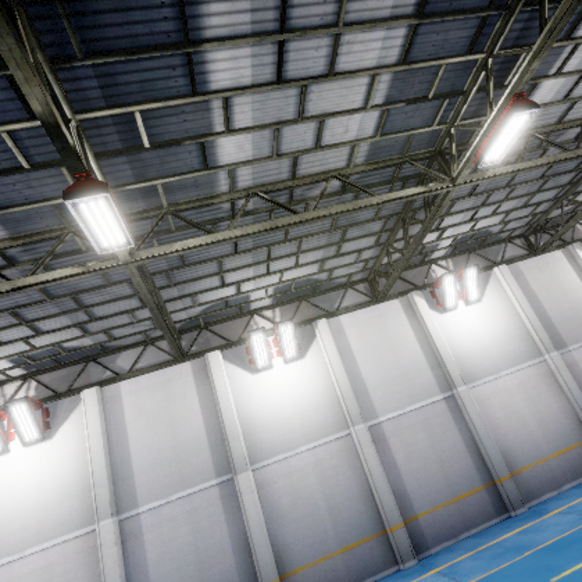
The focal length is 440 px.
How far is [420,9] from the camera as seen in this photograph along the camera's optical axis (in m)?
6.72

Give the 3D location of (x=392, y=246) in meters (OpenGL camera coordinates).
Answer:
(3.46, 1.55, -14.83)

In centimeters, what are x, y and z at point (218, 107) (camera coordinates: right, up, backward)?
(-124, 319, -749)

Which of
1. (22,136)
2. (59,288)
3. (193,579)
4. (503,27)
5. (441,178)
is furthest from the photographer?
(193,579)

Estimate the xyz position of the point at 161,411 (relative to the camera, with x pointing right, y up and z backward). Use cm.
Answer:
(-417, -386, -1524)

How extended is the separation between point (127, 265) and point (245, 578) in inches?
395

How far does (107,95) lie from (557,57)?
359 inches

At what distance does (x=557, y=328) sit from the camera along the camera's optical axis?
17346 mm

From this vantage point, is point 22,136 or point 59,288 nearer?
point 22,136

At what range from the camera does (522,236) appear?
18.9 meters

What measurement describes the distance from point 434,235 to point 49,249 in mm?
12151

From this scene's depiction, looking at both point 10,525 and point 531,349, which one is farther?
point 531,349

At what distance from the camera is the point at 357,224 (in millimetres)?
13031

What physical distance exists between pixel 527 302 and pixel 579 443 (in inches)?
208

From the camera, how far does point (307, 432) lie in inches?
601

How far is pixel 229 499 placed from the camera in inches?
566

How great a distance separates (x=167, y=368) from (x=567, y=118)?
14.5m

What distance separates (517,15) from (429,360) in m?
11.8

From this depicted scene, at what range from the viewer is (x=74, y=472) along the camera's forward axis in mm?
14420

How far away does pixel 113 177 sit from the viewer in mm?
8282

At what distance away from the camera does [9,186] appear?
7.76m

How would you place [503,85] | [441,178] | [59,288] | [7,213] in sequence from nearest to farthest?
1. [7,213]
2. [503,85]
3. [441,178]
4. [59,288]
